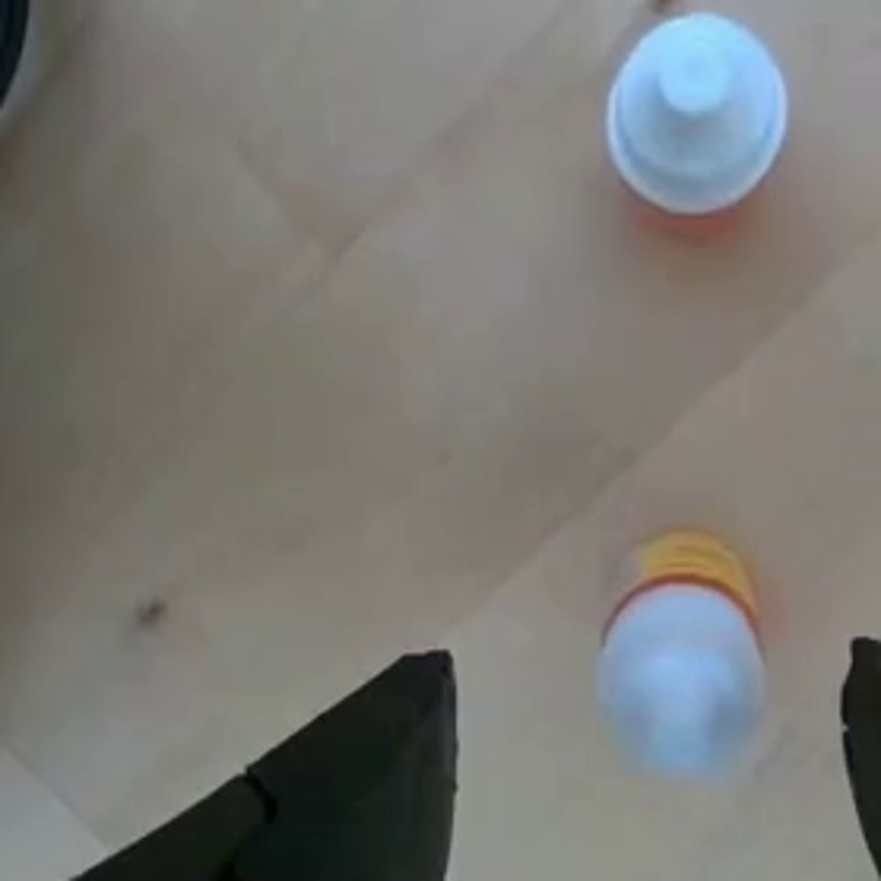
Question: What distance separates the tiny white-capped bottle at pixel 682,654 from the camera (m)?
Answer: 0.10

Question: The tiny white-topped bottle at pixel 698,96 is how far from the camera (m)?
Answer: 0.09

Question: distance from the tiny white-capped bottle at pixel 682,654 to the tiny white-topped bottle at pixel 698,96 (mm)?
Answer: 52

